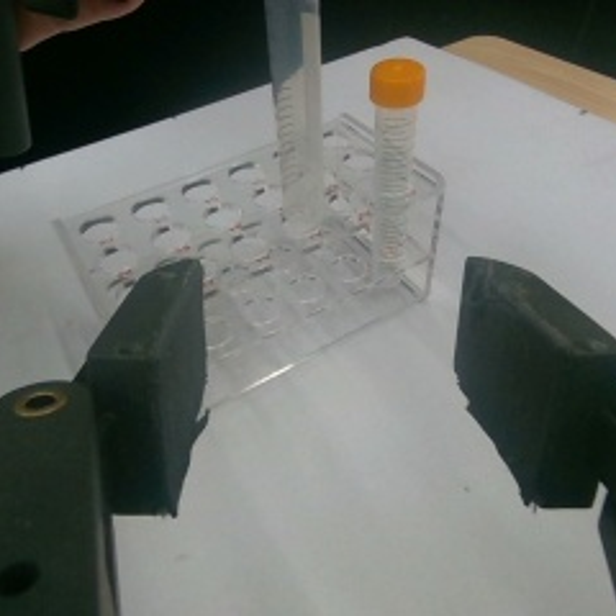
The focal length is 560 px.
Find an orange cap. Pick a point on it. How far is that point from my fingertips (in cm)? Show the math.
Where the fingertips would meet: at (336, 340), depth ≈ 11.2 cm
Orange cap: at (396, 91), depth ≈ 20.6 cm
Forward = object depth − fingertip depth = 20.6 − 11.2 = 9.4 cm
Right of the fingertips ≈ 3.0 cm
Down from the fingertips ≈ -8.7 cm
Distance = √(forward² + right² + down²) = √(9.4² + 3.0² + (-8.7)²) = 13.2 cm
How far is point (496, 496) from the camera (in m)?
0.215
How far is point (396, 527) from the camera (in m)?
0.210
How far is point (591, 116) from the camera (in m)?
0.408
